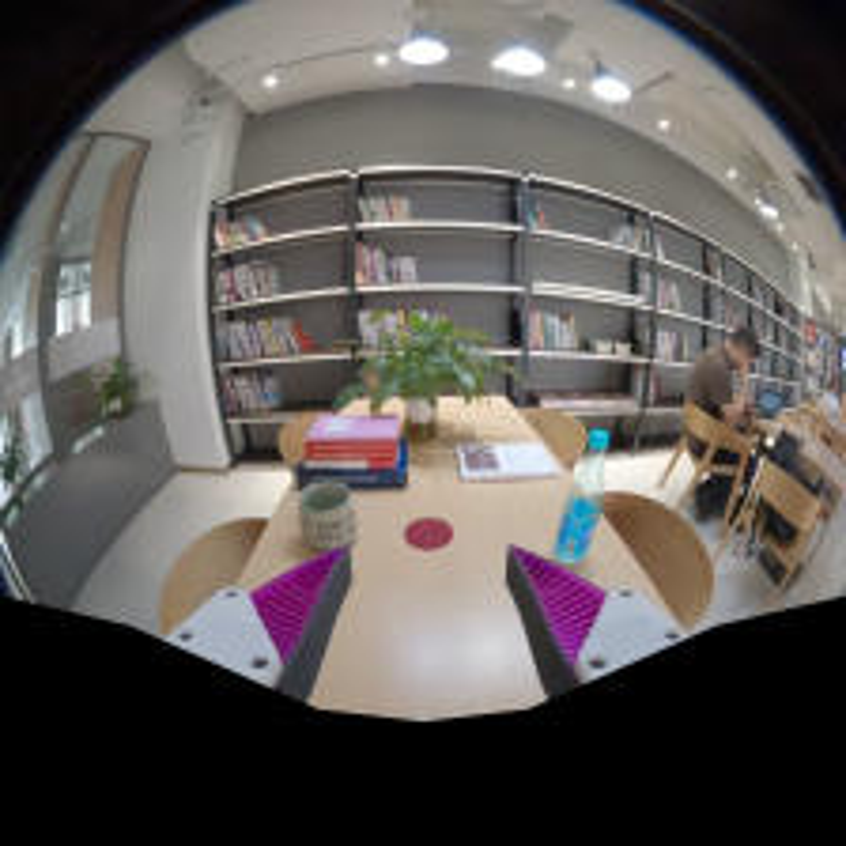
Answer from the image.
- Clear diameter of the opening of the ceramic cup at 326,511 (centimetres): 9
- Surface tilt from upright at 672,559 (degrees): 28
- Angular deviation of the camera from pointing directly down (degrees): 69
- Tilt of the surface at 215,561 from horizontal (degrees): 65
